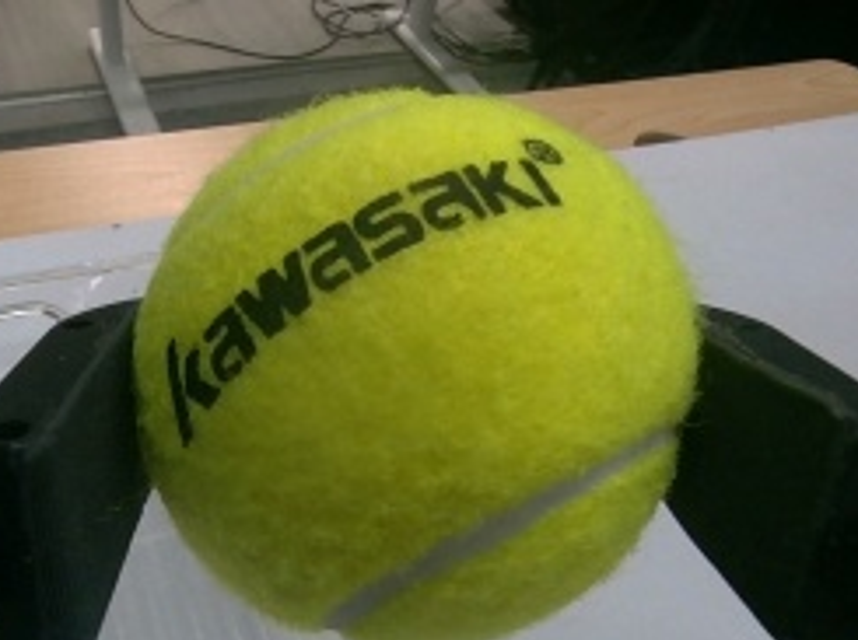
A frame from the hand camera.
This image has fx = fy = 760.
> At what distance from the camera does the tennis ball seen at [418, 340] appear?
60 mm.
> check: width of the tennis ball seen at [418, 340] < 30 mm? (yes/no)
No.
